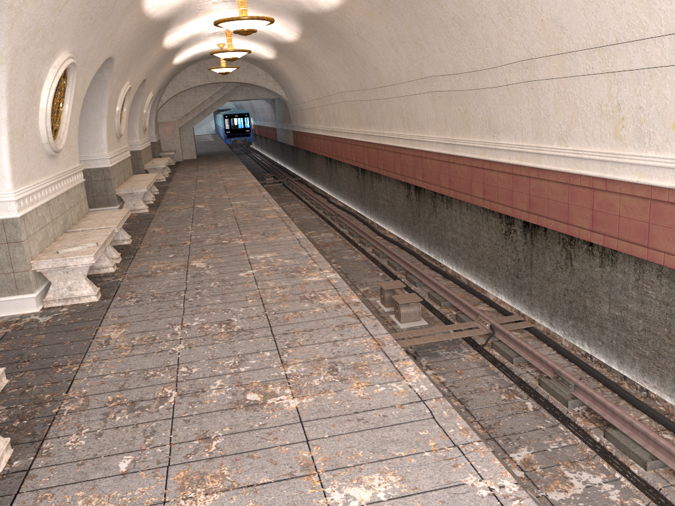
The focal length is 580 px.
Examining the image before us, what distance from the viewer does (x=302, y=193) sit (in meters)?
19.8

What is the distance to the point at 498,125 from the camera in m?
7.52

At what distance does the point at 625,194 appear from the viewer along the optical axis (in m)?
5.40

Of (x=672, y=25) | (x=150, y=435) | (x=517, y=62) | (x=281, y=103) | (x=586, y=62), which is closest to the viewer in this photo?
(x=150, y=435)

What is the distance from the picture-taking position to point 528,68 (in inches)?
254

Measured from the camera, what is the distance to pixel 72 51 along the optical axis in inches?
281

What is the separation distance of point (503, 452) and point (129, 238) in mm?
6312

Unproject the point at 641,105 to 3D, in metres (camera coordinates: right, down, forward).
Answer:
(2.60, -1.26, 5.01)

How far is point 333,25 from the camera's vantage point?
1144 cm

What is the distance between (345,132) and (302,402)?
1282 cm

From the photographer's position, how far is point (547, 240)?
6.95 metres

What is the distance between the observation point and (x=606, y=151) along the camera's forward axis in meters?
5.56

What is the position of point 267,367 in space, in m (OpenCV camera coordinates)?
(-0.51, 0.83, 4.26)

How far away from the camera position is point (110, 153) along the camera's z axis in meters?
11.5

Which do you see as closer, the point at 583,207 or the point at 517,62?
the point at 583,207

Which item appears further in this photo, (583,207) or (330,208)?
(330,208)

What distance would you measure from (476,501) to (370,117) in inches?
444

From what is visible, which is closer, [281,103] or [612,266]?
[612,266]

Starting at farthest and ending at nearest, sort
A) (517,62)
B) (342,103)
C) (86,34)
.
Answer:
(342,103)
(86,34)
(517,62)

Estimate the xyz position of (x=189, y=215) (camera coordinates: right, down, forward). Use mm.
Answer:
(-2800, -705, 11059)

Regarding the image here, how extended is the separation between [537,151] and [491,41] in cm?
143

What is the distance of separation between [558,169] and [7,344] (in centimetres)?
566

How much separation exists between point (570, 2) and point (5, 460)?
18.4 ft
